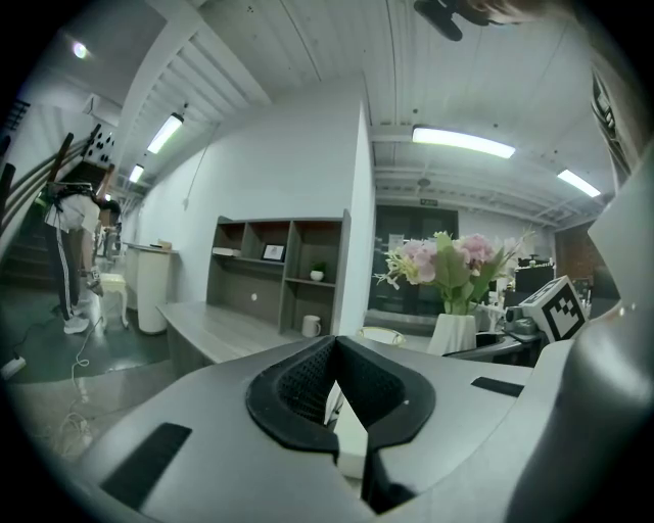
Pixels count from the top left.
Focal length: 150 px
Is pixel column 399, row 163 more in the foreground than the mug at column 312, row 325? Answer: no
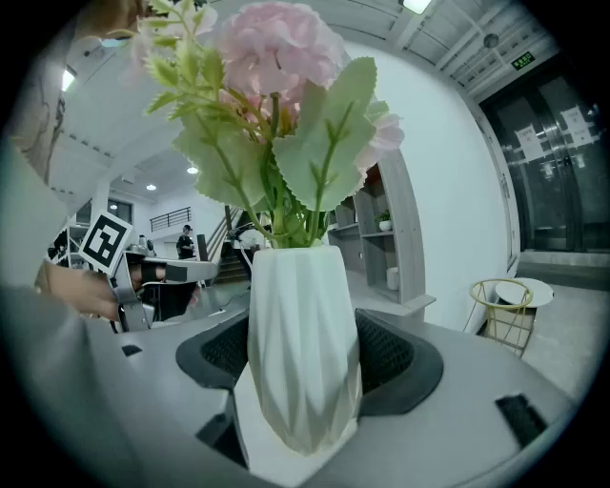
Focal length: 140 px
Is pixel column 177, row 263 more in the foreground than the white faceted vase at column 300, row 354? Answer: no
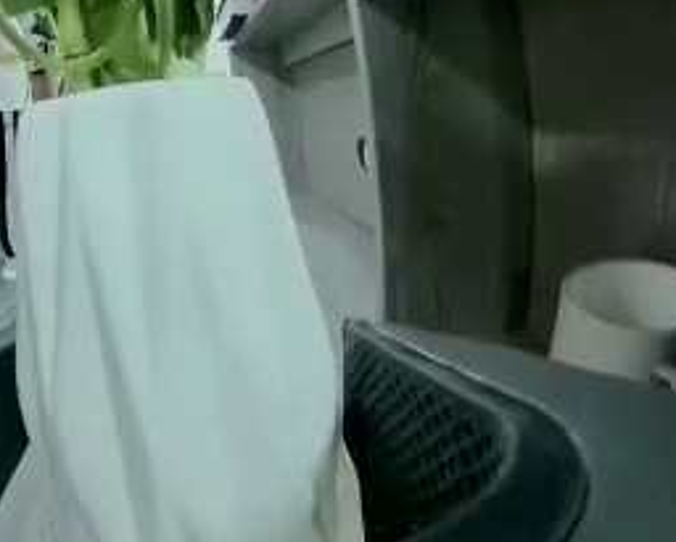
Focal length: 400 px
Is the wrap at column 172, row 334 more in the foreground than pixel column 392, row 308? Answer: yes
